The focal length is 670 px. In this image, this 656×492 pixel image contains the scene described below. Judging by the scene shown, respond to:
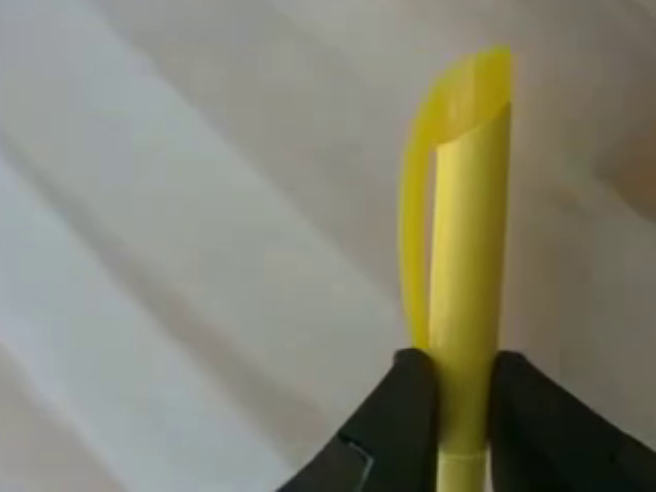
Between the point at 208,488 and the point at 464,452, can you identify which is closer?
the point at 464,452

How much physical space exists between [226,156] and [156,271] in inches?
1.25

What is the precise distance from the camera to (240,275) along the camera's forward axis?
14.1 cm

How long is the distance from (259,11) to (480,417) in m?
0.086

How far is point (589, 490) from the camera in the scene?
0.200ft

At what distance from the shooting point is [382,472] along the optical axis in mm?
65

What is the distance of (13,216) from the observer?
168mm

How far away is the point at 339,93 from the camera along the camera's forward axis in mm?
126

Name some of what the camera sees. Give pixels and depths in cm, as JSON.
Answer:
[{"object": "yellow pen", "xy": [456, 216], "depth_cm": 9.1}]

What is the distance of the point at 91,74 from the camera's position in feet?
0.497

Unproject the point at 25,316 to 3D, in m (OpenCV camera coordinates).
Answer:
(-0.074, 0.018, 0.172)

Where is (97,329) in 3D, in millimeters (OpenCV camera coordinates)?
(-54, 20, 162)

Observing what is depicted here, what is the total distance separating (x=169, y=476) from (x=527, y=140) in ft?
0.366

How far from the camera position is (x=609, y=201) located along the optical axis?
106 millimetres

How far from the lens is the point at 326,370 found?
135 millimetres

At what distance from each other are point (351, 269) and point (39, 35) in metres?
0.090
